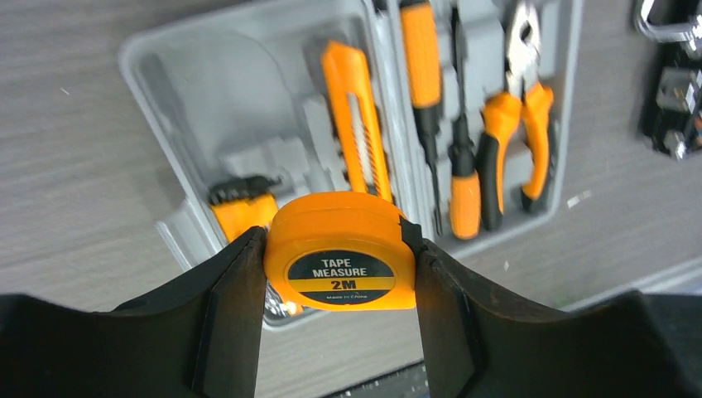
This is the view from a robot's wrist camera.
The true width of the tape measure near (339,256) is fifty-one millimetres.
